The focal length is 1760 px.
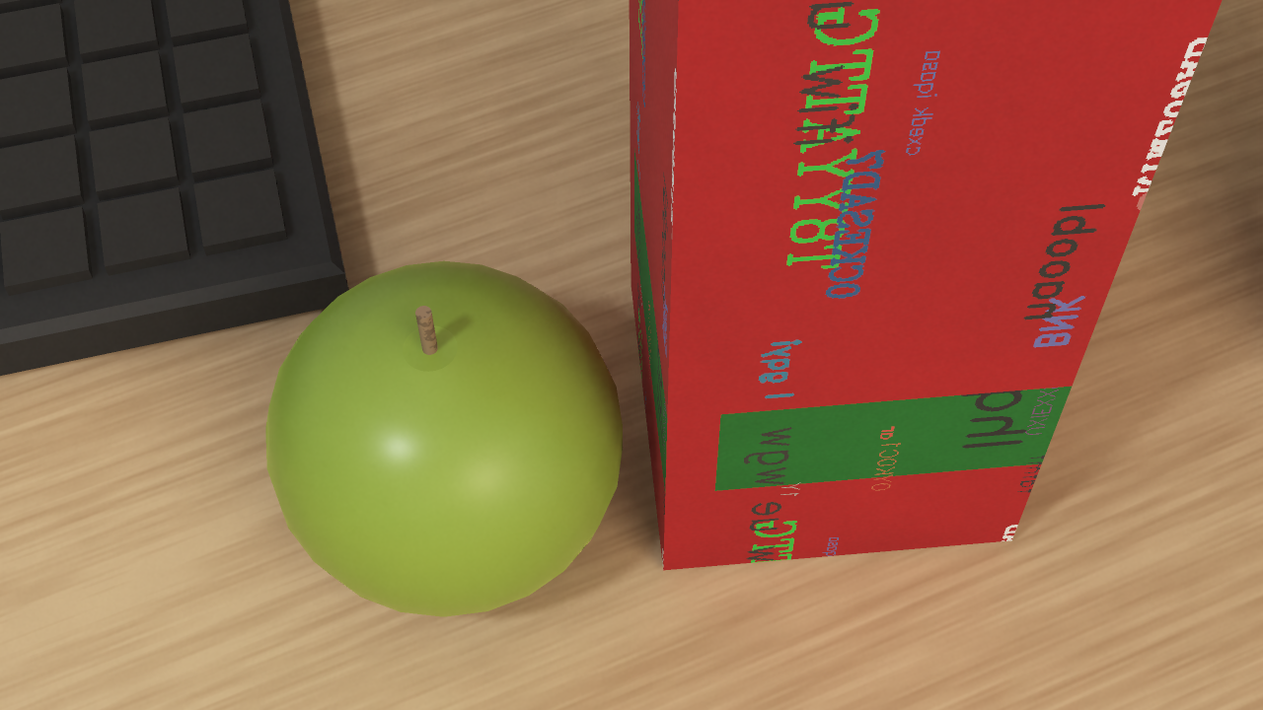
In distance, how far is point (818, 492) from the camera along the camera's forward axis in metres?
0.301

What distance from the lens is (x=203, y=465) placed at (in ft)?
1.096

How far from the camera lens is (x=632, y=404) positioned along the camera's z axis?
341 mm

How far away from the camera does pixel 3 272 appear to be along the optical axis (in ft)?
1.109

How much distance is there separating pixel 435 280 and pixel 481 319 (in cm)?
1.3

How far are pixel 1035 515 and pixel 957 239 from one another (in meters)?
0.101

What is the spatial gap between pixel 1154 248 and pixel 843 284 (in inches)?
5.38

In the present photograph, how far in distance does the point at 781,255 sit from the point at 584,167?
138 millimetres

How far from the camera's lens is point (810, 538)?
1.035ft

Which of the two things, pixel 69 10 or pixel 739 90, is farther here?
pixel 69 10

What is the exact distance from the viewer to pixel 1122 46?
0.212 meters

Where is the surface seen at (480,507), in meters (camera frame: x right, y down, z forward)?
(-0.024, 0.024, 0.277)

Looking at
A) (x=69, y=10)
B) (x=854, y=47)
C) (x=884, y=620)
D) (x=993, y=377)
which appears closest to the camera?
(x=854, y=47)

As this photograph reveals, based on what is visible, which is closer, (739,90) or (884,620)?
(739,90)

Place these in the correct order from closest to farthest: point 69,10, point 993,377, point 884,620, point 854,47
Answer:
point 854,47
point 993,377
point 884,620
point 69,10

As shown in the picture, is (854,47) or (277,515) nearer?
(854,47)

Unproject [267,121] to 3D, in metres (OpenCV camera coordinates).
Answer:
(-0.075, -0.048, 0.362)

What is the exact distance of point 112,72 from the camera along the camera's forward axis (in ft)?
1.201

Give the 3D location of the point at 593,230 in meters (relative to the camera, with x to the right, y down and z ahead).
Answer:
(-0.008, -0.026, 0.364)

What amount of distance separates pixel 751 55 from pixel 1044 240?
2.37 inches

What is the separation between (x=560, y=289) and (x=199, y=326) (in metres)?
0.072

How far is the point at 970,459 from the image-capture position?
296 millimetres

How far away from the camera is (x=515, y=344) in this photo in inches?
11.17
